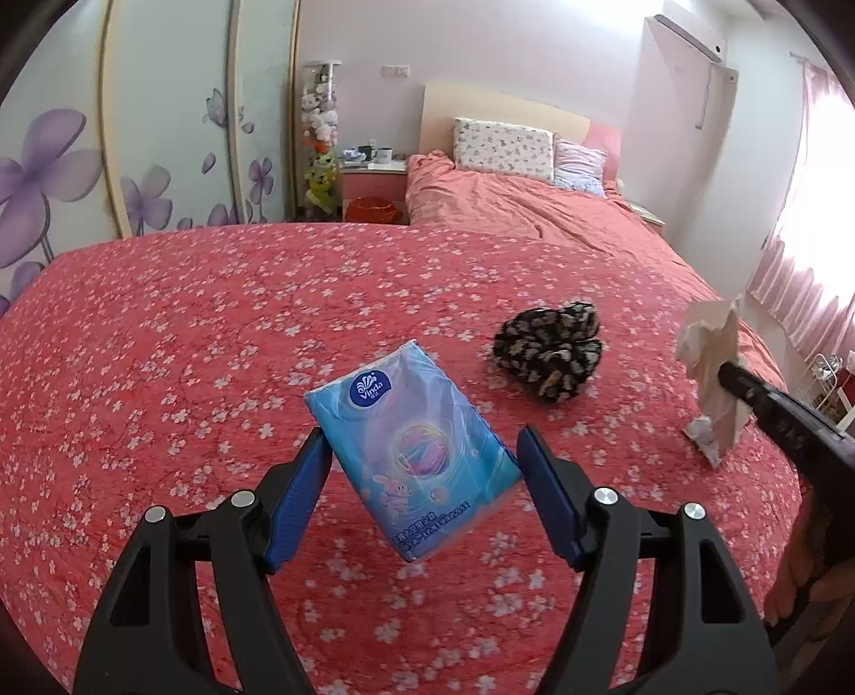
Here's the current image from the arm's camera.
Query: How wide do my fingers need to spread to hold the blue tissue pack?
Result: 2.0 in
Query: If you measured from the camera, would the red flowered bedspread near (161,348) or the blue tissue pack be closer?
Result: The blue tissue pack
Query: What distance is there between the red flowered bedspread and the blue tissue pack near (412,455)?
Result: 9.4 in
